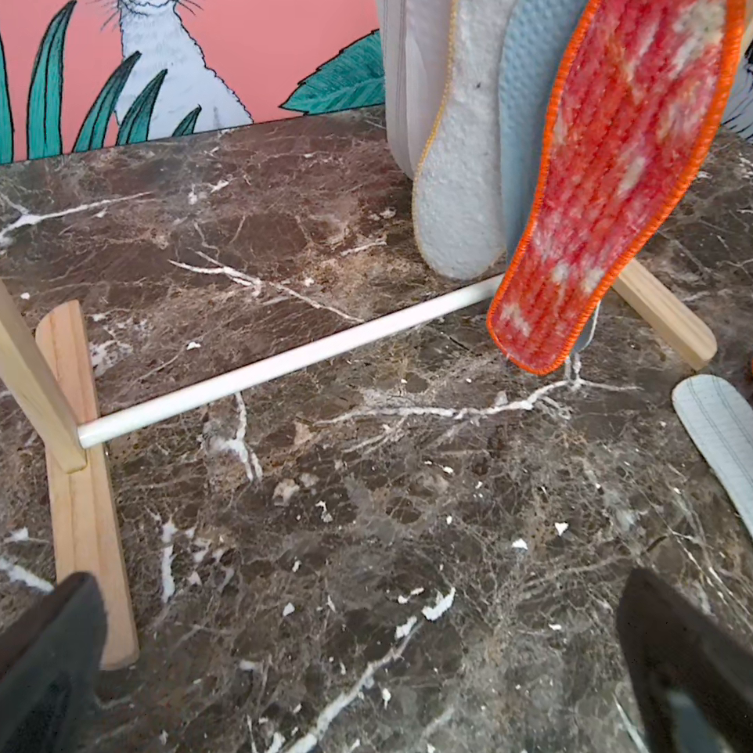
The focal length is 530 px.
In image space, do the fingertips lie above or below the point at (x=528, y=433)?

below

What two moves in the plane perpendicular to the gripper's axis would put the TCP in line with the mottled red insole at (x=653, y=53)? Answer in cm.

right 12.6 centimetres; up 7.4 centimetres

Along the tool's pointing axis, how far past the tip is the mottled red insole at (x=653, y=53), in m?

0.181 metres

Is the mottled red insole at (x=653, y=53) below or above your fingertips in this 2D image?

above

